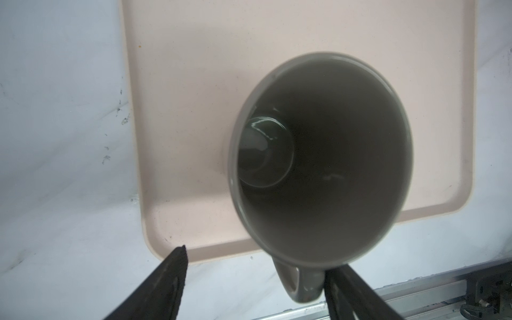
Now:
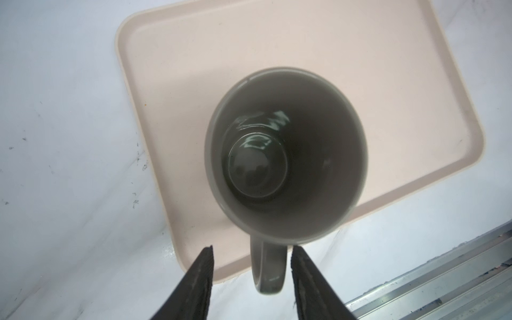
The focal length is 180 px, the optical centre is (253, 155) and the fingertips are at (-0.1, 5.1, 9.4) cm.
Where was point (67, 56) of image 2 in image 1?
out of view
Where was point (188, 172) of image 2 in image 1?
[175, 142]
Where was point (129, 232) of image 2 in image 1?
[92, 189]
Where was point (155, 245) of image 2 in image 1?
[121, 210]
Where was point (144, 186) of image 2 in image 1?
[120, 142]
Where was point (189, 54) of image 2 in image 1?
[206, 1]
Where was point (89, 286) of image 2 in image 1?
[34, 235]
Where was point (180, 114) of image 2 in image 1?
[179, 70]
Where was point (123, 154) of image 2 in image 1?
[101, 97]
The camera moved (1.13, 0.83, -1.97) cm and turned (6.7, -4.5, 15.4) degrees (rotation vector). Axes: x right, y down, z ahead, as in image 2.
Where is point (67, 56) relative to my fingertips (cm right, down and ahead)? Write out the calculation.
Same point in image 1: out of view, so can't triangulate
Depth by eye: about 18.7 cm
Right of the camera: about -19.3 cm
Down from the camera: about -9.6 cm
From the fingertips = (right, down, depth) - fingertips = (-19.3, -9.6, 18.7) - (-0.1, 5.1, 9.4) = (-19.2, -14.7, 9.3) cm
If I closed now, would that point be between the fingertips? no
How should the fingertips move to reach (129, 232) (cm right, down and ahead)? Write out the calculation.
Same point in image 1: (92, 189)
Lens distortion: small, but non-square pixels can throw off triangulation
Depth by eye: about 17.9 cm
Right of the camera: about -12.3 cm
Down from the camera: about 7.2 cm
From the fingertips = (right, down, depth) - fingertips = (-12.3, 7.2, 17.9) - (-0.1, 5.1, 9.4) = (-12.2, 2.1, 8.5) cm
If I closed now, would that point be between the fingertips? no
